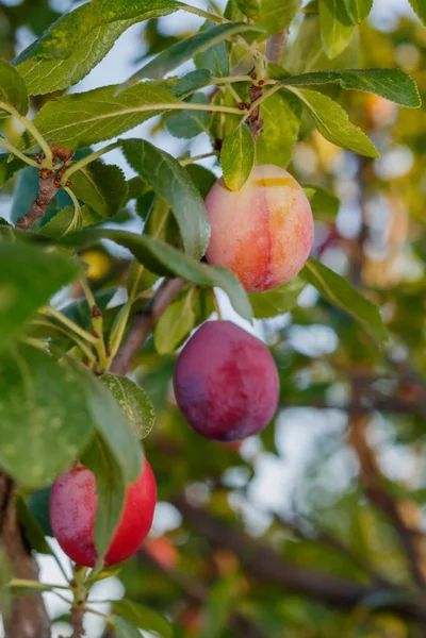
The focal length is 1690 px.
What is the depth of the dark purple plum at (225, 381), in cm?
56.5
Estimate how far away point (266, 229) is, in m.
0.516
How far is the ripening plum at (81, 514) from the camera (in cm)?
51.0
